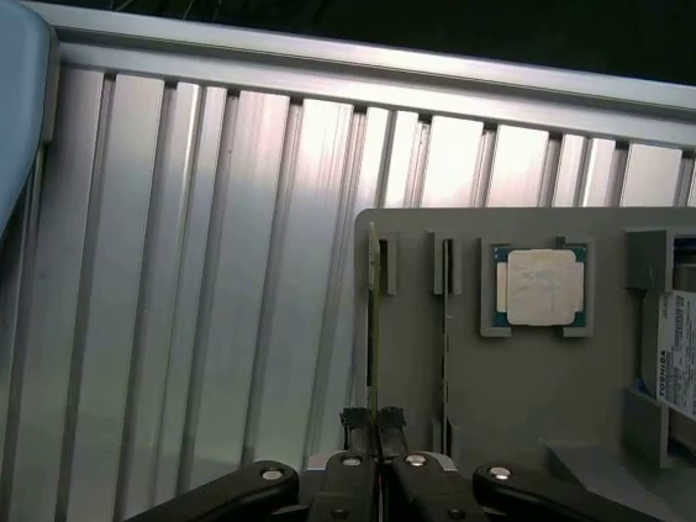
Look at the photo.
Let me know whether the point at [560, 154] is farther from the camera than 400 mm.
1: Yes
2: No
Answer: 2
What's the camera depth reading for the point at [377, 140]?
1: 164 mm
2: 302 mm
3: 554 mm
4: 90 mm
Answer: 2
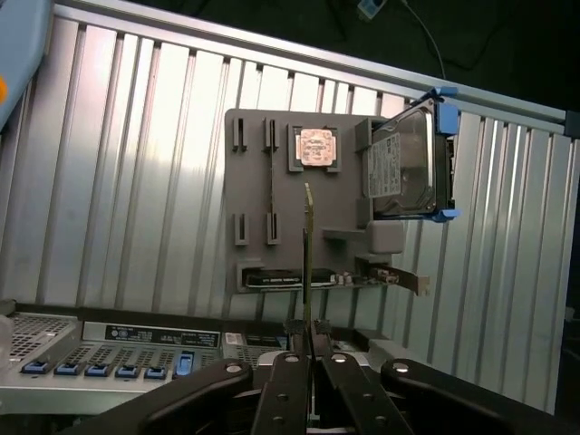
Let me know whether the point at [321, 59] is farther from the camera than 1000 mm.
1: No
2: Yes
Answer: 1
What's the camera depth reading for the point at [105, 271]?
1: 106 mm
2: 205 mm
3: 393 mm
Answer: 3
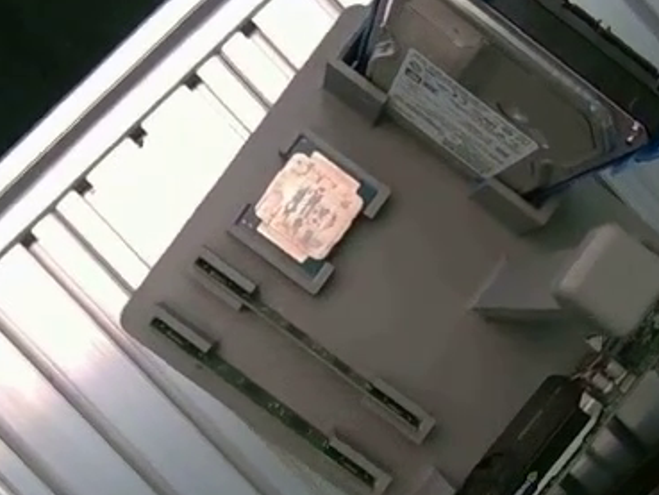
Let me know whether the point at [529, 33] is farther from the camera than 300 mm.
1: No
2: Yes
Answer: 1
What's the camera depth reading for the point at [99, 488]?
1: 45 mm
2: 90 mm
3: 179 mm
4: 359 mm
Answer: 4
